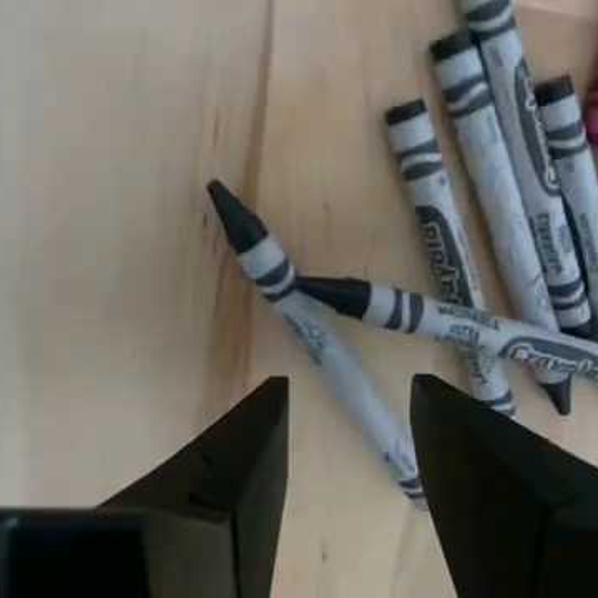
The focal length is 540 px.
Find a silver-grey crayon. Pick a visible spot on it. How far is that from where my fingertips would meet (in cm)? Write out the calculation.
Where the fingertips would meet: at (357, 394), depth ≈ 10.9 cm
Silver-grey crayon: at (459, 65), depth ≈ 10.2 cm
Forward = object depth - fingertip depth = 10.2 - 10.9 = -0.7 cm
Right of the fingertips ≈ 1.9 cm
Down from the fingertips ≈ -6.4 cm
Total distance = √(forward² + right² + down²) = √((-0.7)² + 1.9² + (-6.4)²) = 6.7 cm
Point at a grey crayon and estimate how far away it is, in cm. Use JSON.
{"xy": [510, 63], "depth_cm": 10.3}
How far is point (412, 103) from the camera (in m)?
0.105
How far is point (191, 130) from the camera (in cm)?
10.4
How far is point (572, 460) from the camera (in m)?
0.069
